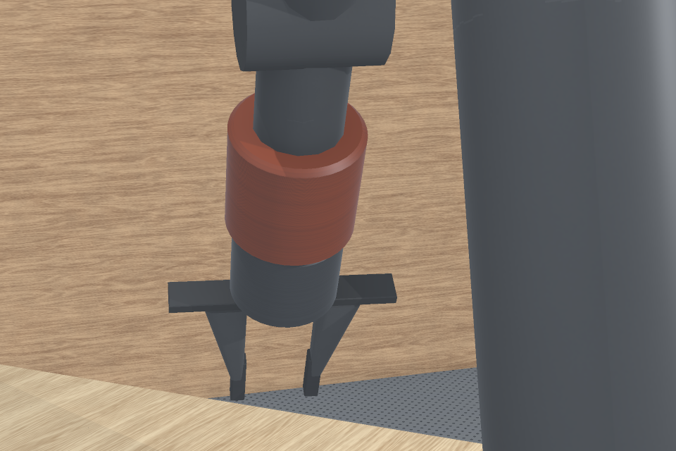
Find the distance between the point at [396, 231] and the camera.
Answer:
3678 millimeters
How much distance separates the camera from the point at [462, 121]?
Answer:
192 millimeters
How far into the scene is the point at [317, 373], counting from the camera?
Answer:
659 millimeters
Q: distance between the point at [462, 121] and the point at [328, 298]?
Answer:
397 millimeters
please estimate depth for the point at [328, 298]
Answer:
584 millimeters
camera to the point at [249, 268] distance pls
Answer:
559 millimeters
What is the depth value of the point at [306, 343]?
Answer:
3672 millimeters
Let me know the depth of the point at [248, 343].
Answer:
3623 millimeters
